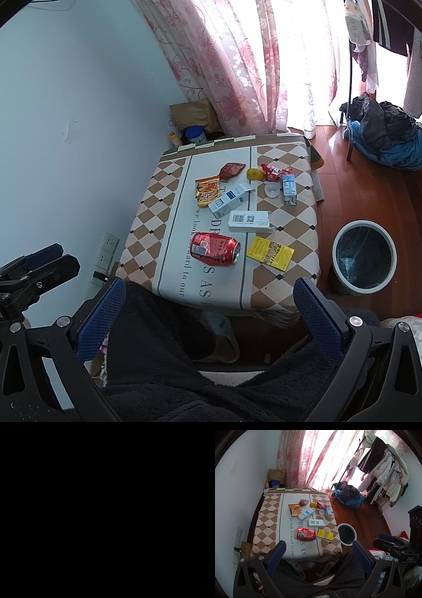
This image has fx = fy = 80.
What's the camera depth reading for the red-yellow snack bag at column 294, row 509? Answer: 53.1 centimetres
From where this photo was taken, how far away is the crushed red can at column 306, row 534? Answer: 42.0 centimetres
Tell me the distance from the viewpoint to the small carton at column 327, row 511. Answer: 56.2 centimetres
